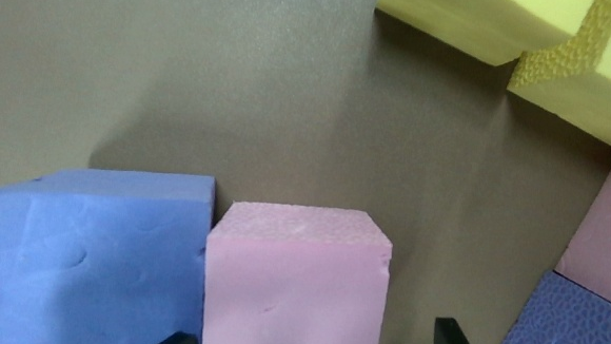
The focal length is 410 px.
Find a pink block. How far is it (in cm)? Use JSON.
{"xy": [290, 311], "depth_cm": 13.2}
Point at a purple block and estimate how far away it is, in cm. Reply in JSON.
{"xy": [100, 268], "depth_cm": 12.6}
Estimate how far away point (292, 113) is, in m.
0.183
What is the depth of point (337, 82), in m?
0.184
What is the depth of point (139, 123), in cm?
17.7
